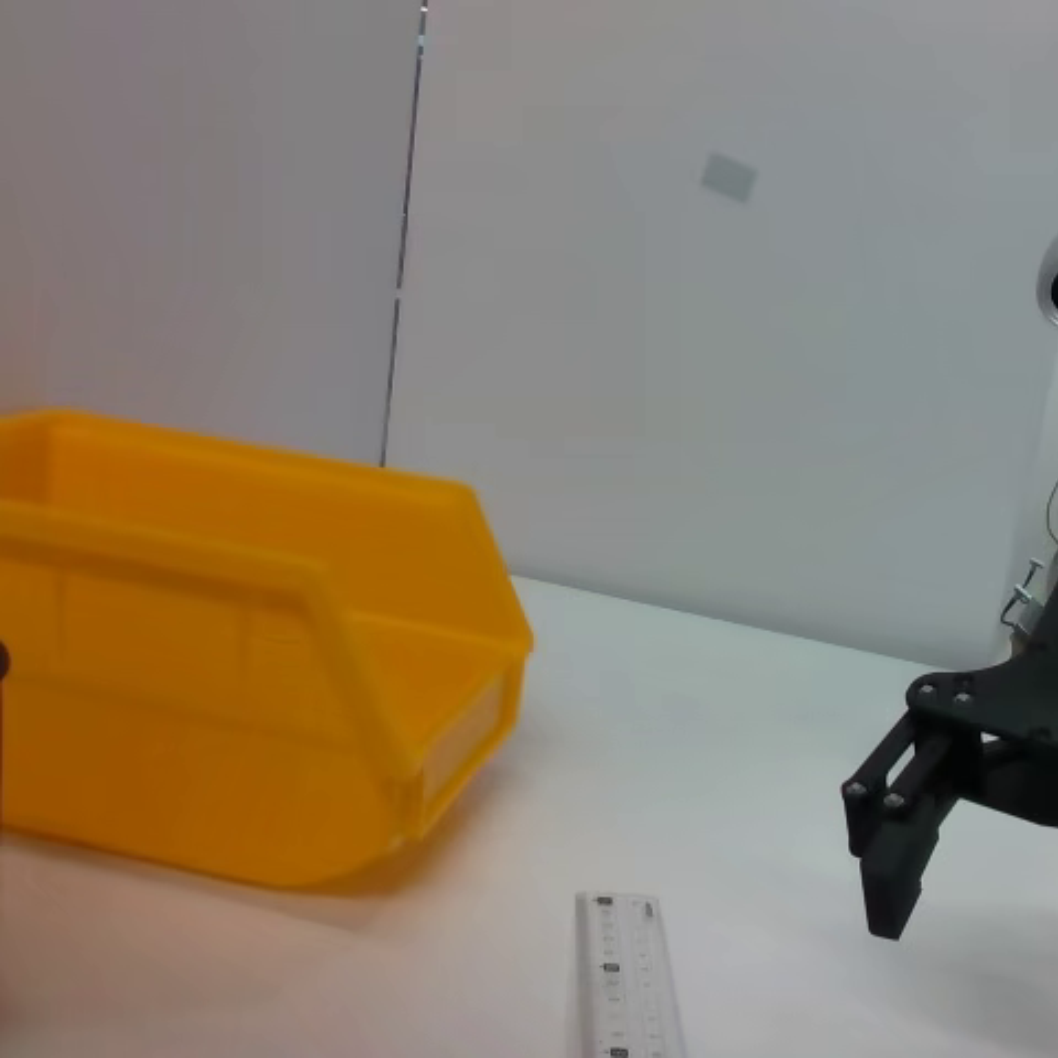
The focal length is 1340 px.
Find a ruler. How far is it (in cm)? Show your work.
Position in the image: (627, 979)
Edge pixels: (576, 975), (671, 975)
Span in the image = 671 − 576 = 95 px
Real span ≈ 3.1 cm
Distance = focal length × real span ÷ span in the image = 1340 × 3.1 ÷ 95 = 43.7 cm
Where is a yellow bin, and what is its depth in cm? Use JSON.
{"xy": [245, 660], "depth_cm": 42.7}
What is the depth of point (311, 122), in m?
0.723
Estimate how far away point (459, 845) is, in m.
0.505
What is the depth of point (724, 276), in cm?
80.0
